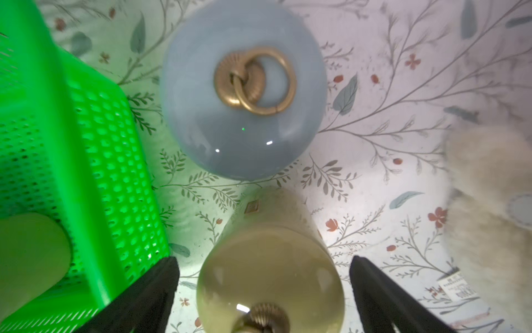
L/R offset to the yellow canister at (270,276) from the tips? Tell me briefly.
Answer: Best guess: 0.3 cm right.
